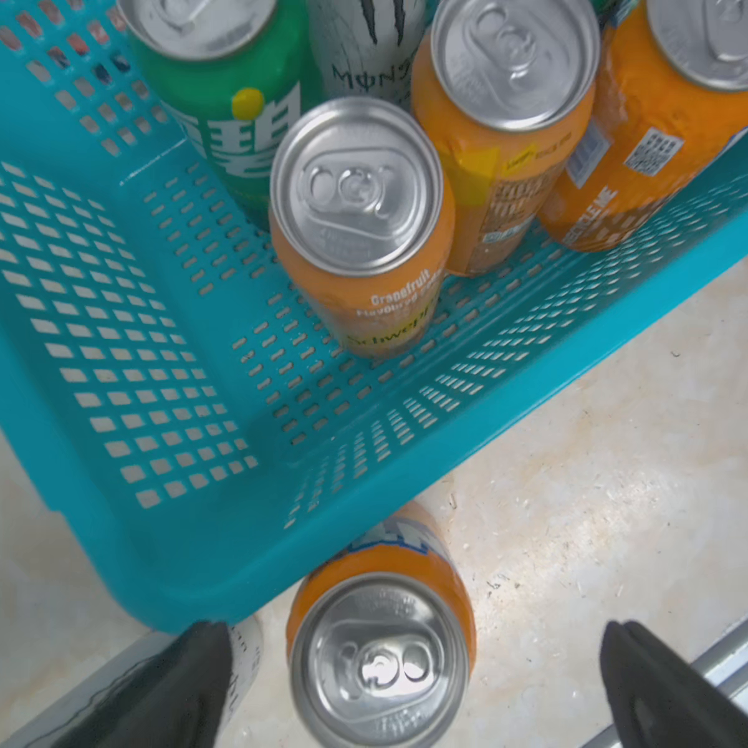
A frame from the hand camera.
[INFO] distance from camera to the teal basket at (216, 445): 20 centimeters
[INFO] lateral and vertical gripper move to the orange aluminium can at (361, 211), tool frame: 1 centimeter to the left; 8 centimeters up
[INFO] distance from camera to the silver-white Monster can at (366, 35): 18 centimeters
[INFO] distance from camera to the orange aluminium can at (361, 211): 13 centimeters
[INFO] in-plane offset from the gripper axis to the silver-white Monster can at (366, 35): 2 centimeters to the left; 13 centimeters up
